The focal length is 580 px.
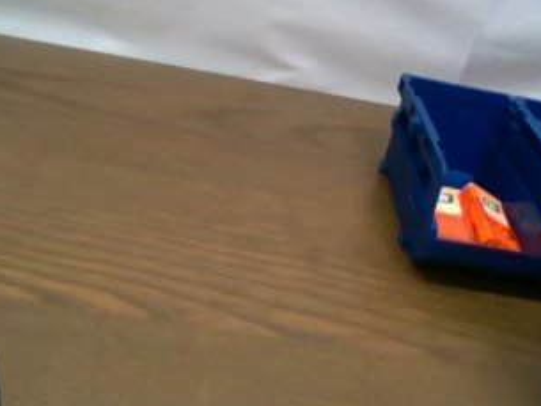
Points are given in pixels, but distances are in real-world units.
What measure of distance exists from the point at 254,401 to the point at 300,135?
0.296 meters

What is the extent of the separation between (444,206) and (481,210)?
0.029 meters

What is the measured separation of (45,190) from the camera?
1.307ft

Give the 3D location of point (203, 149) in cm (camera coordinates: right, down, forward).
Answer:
(-5.7, -4.5, 48.3)

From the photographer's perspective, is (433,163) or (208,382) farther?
(433,163)

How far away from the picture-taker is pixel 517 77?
0.599m

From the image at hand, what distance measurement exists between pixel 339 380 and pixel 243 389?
53 mm

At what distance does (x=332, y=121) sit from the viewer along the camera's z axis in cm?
57.1

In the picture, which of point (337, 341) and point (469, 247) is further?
point (469, 247)

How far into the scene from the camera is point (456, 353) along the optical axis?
34.7 cm

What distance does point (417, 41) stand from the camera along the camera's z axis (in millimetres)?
579

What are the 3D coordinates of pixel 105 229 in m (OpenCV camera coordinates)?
(-0.108, 0.017, 0.377)

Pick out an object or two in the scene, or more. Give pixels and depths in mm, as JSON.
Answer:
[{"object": "blue plastic three-compartment tray", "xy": [419, 192], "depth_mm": 402}]

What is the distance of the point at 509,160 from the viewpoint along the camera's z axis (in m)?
0.457

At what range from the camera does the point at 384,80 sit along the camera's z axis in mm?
608

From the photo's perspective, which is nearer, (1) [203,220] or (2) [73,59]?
(1) [203,220]

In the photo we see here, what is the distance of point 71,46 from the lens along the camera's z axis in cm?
60.2

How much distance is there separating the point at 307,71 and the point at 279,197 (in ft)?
0.696
